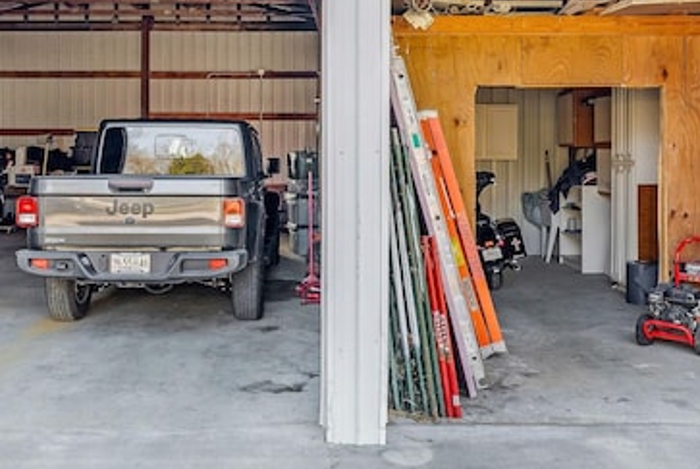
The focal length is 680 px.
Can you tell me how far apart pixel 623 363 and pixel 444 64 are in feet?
9.22

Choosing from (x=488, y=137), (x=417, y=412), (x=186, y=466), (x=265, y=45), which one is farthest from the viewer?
(x=265, y=45)

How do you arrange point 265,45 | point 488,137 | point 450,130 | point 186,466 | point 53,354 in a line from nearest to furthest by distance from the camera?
1. point 186,466
2. point 53,354
3. point 450,130
4. point 488,137
5. point 265,45

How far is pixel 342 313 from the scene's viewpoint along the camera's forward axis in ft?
10.9

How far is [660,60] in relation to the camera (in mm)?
6050

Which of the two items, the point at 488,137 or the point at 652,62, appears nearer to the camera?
the point at 652,62

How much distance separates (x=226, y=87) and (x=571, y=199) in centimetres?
741

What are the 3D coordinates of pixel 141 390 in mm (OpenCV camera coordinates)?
(-1258, 932, 4195)

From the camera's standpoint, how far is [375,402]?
11.0 ft

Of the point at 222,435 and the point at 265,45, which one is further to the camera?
the point at 265,45

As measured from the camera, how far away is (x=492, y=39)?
5928 millimetres

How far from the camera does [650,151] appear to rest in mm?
6977

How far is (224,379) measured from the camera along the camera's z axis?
442 centimetres

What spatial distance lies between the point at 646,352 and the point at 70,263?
420cm

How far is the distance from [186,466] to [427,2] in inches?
165

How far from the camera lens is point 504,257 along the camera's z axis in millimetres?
7647

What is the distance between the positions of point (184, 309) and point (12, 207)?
7.09 metres

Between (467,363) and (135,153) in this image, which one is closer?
(467,363)

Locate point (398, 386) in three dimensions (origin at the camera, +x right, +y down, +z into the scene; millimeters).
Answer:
(260, 820, 3807)

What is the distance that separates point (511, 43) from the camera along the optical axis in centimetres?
596

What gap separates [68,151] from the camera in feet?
42.9

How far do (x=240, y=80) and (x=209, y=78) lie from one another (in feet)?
1.99

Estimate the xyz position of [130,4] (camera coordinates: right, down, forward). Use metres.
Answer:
(-3.98, -4.15, 11.96)
